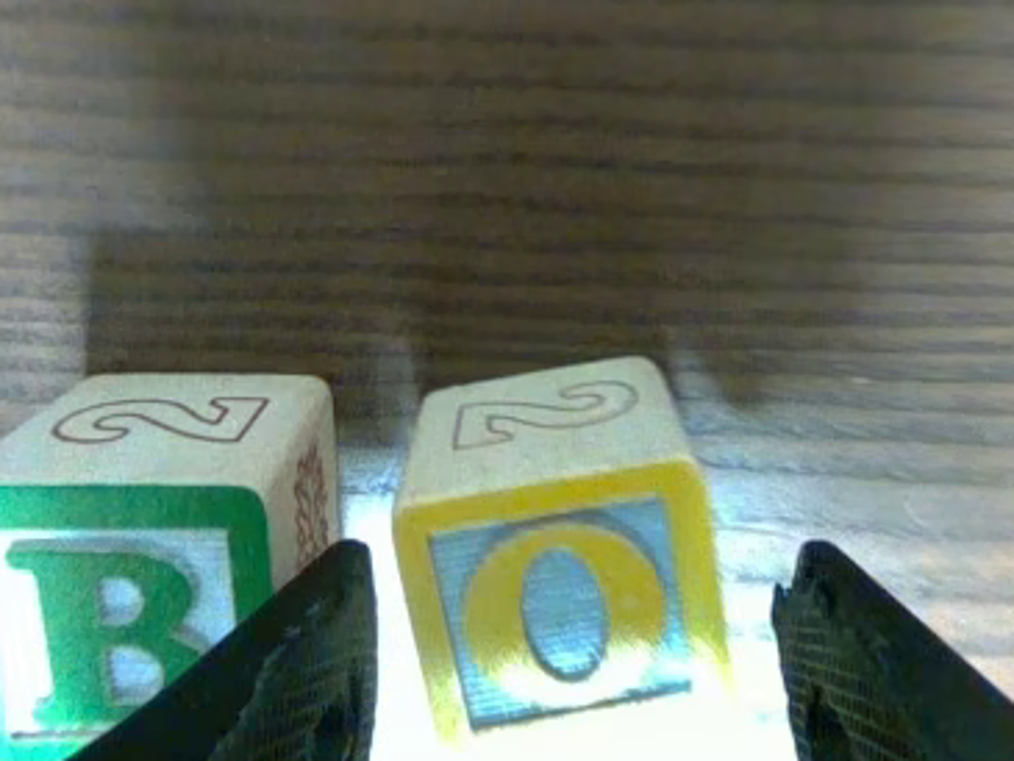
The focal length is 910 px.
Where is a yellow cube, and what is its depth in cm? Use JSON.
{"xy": [551, 506], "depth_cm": 8.4}
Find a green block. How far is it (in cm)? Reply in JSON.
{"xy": [106, 579], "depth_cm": 8.3}
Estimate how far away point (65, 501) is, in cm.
8.2
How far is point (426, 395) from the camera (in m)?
0.11
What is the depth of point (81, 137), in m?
0.10
